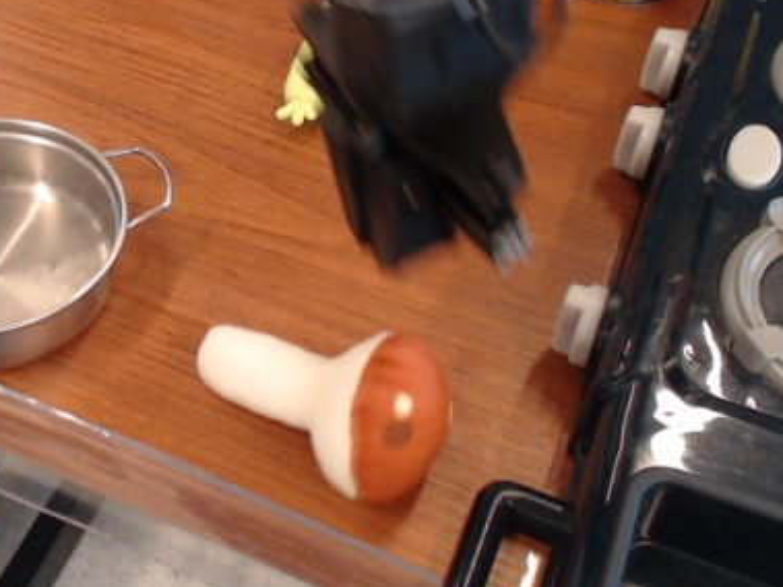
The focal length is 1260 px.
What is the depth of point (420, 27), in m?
0.31
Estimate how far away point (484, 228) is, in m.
0.33
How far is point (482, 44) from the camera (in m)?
0.33
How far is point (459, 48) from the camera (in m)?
0.32
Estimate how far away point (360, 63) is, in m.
0.33
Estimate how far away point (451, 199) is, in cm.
33.5
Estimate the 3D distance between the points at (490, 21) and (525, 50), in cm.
1.9
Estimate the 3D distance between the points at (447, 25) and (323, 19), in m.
0.06
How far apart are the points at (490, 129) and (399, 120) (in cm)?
2.3
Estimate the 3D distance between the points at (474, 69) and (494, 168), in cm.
3.0
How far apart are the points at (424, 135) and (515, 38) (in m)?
0.04
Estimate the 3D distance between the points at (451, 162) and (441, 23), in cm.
3.5
